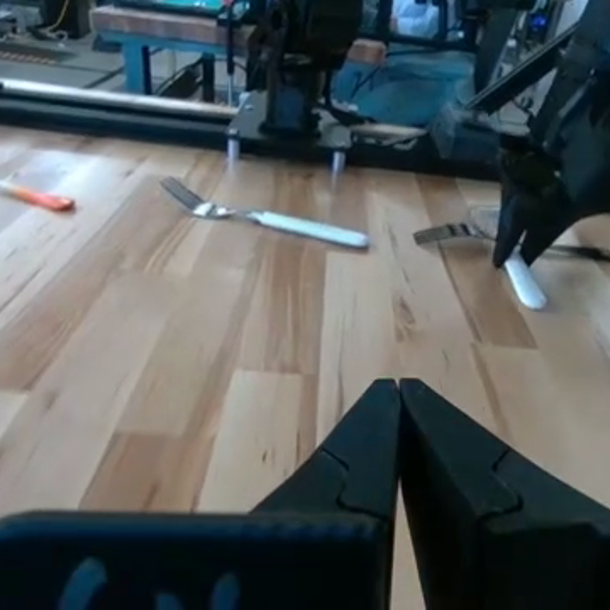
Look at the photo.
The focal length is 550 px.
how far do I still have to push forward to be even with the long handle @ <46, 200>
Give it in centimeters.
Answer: 32.3 centimeters
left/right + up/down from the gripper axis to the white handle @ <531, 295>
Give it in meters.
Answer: 0.113 meters to the right and 0.066 meters down
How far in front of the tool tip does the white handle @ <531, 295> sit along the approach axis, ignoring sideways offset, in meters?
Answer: 0.267 meters
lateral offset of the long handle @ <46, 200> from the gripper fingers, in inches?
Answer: 9.7 inches to the left
